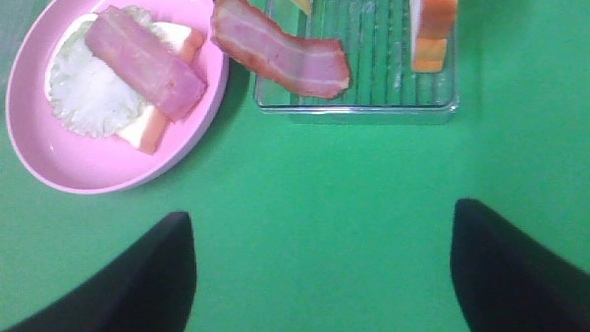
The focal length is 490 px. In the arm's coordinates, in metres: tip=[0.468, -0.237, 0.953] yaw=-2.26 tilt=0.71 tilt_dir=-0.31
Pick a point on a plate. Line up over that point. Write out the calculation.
Plate: pixel (71, 162)
Spot straight below the gripper: (407, 250)
Error right in the image ≈ -0.274 m
Error up in the image ≈ 0.072 m
Image right, in the arm's axes = (cos(yaw), sin(yaw)) = (cos(-2.26), sin(-2.26)) = (-0.636, -0.772)
Image up, in the arm's axes = (-sin(yaw), cos(yaw)) = (0.772, -0.636)
Move = error right × image right + error up × image up = -0.274 × (-0.636, -0.772) + 0.072 × (0.772, -0.636) = (0.230, 0.166) m
Goal = tip + move = (0.468, -0.237) + (0.230, 0.166) = (0.698, -0.071) m
Distance to move = √(0.230² + 0.166²) = 0.284 m
Lined up already (within 0.02 m)? 0.284 ≥ 0.02, so no
